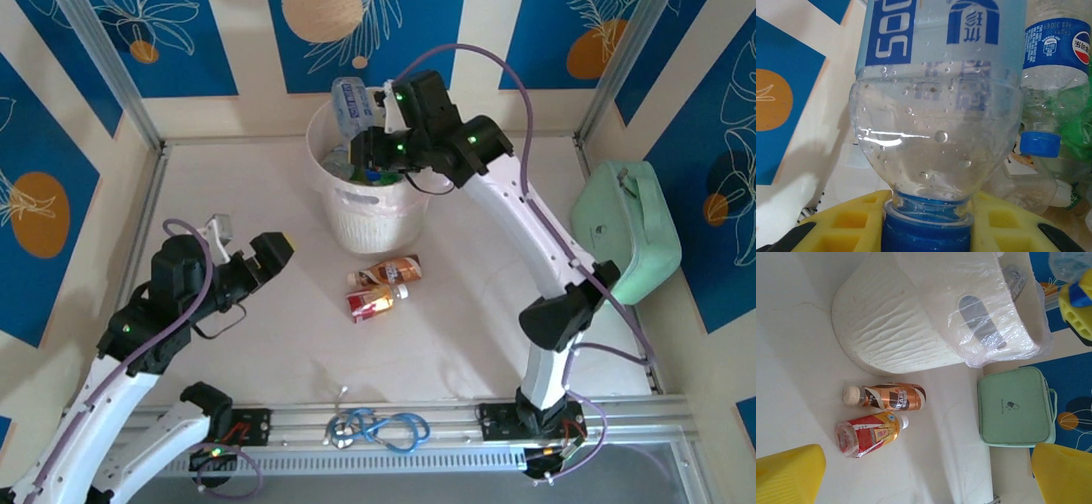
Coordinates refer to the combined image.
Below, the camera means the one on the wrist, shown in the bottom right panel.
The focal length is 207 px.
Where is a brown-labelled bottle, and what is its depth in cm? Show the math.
Position in the image: (890, 397)
Edges: (843, 396), (925, 396)
Size in pixels = 925 - 843 = 82 px
True size ≈ 16.5 cm
Distance = focal length · true size / size in pixels = 207 · 16.5 / 82 = 41.7 cm
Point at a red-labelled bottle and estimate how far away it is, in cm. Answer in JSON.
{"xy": [868, 434], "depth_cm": 32.2}
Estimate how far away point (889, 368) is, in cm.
37.9
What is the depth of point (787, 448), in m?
0.285
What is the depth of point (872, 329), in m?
0.313
